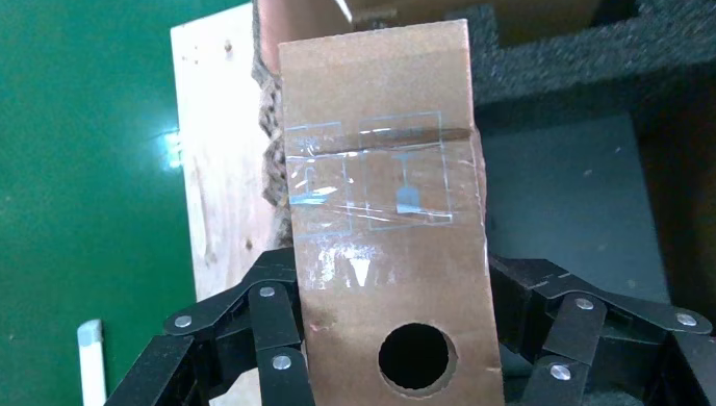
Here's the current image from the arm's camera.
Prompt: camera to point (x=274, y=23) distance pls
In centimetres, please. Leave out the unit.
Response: 22.7

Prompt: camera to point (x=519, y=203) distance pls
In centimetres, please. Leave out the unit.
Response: 41.4

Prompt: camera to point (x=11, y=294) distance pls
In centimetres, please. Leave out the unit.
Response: 49.4

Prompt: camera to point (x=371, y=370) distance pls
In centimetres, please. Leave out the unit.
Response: 12.7

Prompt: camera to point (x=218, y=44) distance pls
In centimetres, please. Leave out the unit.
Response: 44.6

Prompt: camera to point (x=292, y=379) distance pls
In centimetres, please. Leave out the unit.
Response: 9.1

